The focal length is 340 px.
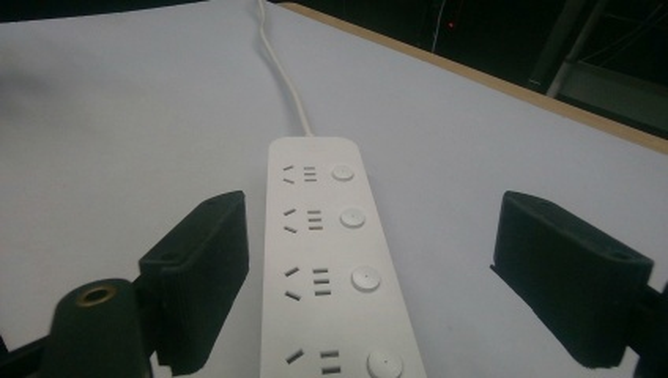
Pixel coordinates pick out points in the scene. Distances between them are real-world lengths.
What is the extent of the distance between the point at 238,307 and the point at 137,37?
446 mm

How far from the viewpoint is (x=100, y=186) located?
0.24m

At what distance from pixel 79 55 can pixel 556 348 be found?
0.54 meters

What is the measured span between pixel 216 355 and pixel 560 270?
0.15 metres

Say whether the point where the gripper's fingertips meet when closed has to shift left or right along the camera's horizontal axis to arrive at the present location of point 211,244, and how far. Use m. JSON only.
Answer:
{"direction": "left", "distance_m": 0.035}

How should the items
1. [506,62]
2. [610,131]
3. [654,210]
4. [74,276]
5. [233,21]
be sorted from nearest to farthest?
[74,276] < [654,210] < [610,131] < [233,21] < [506,62]

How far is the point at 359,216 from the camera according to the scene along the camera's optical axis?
20.2 centimetres

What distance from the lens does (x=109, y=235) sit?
214mm

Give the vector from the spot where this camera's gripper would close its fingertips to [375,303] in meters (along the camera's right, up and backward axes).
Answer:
(0.011, -0.048, -0.049)

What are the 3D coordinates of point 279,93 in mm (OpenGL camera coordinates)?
(-60, 106, -383)

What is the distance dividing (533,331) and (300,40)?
484 mm

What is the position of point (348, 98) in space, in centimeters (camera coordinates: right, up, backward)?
(1.8, 10.3, -39.1)

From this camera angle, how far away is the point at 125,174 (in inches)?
10.15

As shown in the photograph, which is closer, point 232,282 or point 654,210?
point 232,282

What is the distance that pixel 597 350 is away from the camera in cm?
6.9

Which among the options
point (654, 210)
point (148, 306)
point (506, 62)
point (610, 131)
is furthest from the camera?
point (506, 62)

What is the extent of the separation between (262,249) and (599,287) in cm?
18.2

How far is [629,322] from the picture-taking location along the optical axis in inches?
2.60

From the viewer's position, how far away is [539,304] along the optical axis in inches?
3.22

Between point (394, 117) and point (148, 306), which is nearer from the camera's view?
point (148, 306)

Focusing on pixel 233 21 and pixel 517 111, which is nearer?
pixel 517 111

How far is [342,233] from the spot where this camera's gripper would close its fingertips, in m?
0.08

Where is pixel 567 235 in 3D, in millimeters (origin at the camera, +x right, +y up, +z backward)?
(51, -10, -74)

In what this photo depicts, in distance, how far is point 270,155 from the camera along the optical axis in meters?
0.24

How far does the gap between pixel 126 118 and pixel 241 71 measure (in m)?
0.15

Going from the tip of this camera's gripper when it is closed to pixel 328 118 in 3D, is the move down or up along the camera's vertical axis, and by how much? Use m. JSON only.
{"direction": "up", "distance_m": 0.078}

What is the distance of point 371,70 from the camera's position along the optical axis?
465 millimetres
